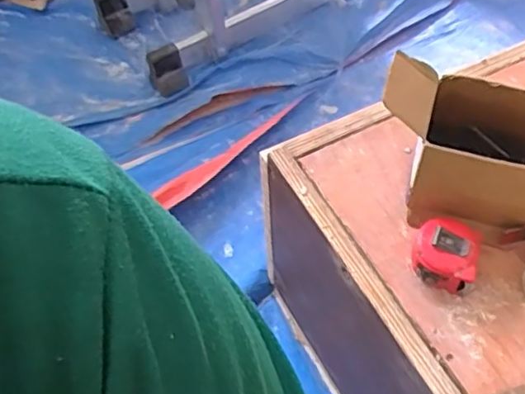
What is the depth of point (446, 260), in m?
0.561
